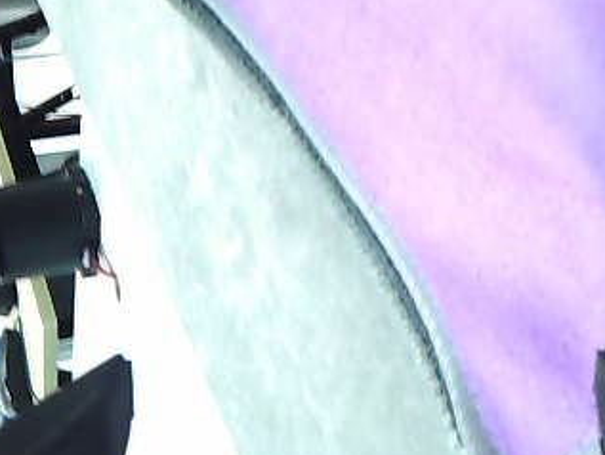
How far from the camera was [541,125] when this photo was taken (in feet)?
0.471

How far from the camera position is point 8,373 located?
97.2cm

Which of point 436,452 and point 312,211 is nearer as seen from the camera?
point 436,452

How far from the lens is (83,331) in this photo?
66.3cm

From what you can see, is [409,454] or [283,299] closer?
[409,454]

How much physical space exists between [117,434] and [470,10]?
0.094 metres

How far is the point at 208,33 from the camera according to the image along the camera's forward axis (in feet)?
0.885

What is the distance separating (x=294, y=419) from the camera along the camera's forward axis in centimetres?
30.0

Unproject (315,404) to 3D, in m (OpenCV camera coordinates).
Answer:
(0.004, 0.056, 0.280)

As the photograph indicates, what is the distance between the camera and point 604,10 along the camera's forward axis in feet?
0.374

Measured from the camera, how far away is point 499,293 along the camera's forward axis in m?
0.162

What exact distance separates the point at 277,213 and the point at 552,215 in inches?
5.69

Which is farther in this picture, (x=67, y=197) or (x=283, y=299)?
(x=67, y=197)

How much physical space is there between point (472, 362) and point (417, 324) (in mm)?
25

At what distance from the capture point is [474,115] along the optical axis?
163mm

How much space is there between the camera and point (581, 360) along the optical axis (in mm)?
142

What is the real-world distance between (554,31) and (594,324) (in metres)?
0.048

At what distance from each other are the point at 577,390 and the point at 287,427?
17.7 centimetres

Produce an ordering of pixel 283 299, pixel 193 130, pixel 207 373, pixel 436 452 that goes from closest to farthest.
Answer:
pixel 436 452, pixel 283 299, pixel 193 130, pixel 207 373

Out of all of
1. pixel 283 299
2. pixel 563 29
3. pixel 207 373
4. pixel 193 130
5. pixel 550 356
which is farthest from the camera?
pixel 207 373

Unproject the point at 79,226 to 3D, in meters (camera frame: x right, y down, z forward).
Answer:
(-0.136, -0.001, 0.540)

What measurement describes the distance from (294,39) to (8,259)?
14.13 inches

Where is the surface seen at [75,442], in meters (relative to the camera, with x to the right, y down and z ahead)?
(-0.027, 0.025, 0.106)
